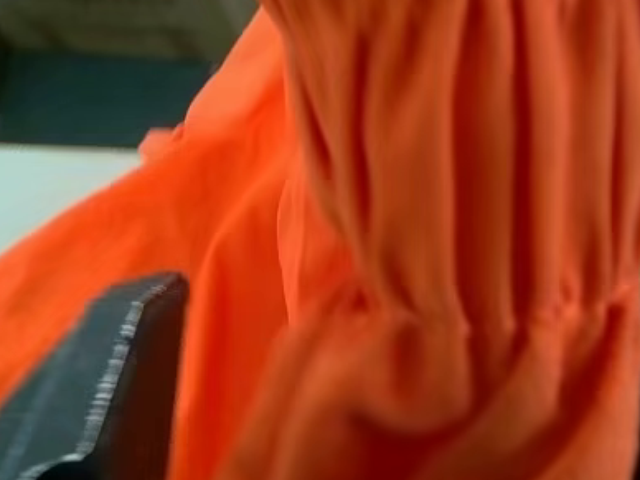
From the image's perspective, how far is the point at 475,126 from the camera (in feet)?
0.213

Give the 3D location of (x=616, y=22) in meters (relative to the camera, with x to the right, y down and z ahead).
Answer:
(0.030, -0.022, 0.067)

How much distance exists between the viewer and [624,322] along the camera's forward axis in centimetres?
6.6

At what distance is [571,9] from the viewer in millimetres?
66

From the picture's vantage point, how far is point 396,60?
0.067 metres

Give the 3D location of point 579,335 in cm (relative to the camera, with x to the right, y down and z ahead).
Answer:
(2.6, 1.0, 6.6)

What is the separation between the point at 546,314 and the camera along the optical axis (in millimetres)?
64

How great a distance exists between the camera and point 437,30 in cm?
6.5

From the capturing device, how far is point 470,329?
0.211ft

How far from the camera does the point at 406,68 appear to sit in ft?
0.218

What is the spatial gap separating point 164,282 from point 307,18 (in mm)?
39

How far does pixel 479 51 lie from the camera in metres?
0.065

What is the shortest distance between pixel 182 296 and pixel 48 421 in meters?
0.032

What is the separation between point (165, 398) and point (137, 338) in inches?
0.57

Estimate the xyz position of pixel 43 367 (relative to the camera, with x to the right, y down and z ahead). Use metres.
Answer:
(-0.030, 0.014, 0.068)

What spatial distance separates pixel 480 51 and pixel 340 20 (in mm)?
15
